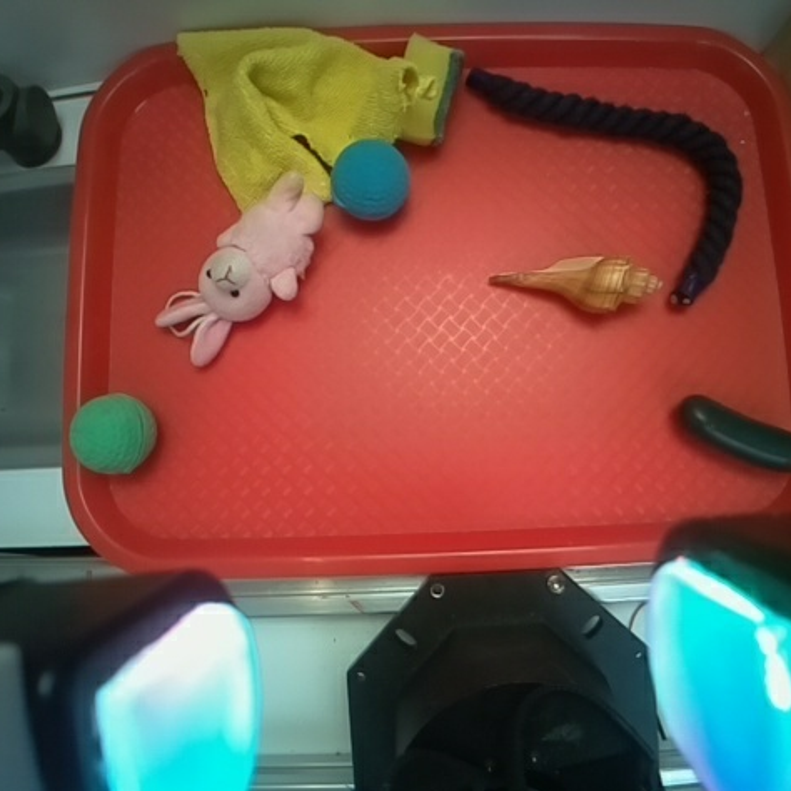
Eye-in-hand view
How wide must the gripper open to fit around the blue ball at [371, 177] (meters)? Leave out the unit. 0.038
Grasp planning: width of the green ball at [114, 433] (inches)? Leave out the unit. 1.6
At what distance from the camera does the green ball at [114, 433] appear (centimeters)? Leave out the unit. 25.6
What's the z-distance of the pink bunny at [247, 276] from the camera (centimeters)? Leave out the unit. 26.7
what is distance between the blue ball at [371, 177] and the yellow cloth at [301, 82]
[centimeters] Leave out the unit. 6.7
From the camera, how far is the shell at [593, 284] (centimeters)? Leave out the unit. 27.6
